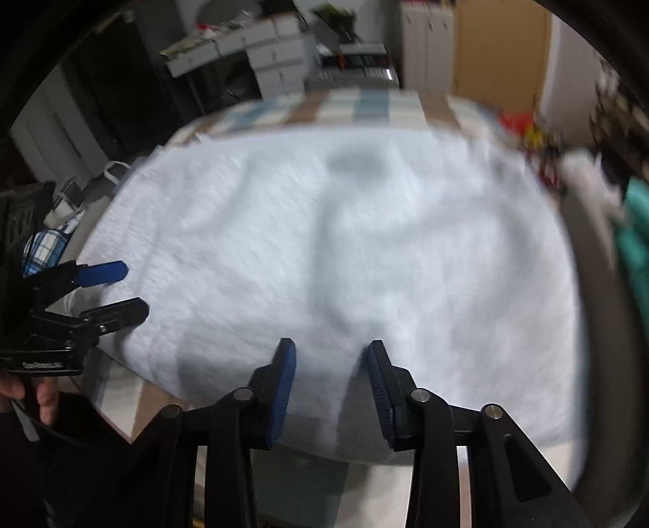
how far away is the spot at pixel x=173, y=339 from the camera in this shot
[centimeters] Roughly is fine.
14 cm
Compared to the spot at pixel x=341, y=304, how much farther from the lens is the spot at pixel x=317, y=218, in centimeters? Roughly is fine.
4 cm
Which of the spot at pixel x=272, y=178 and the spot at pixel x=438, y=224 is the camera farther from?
The spot at pixel x=272, y=178
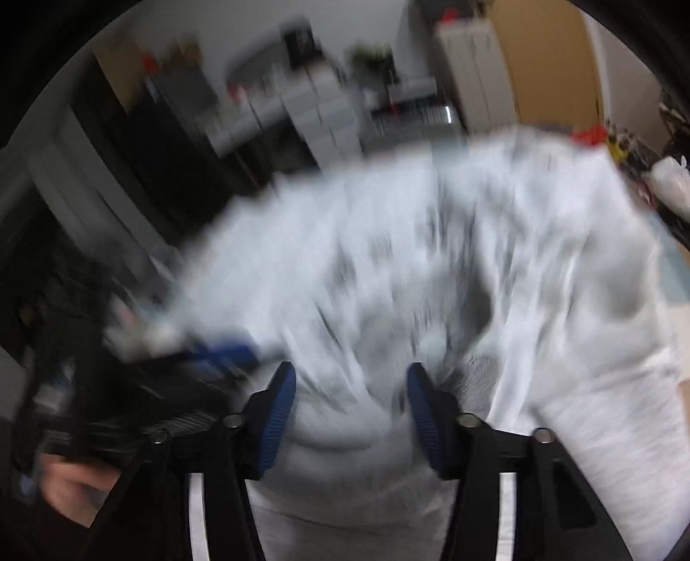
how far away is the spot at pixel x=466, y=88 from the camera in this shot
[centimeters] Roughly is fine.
80 cm
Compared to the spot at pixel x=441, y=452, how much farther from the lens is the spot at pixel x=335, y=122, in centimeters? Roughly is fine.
106 cm
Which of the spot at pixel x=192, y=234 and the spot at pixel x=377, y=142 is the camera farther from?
The spot at pixel x=192, y=234
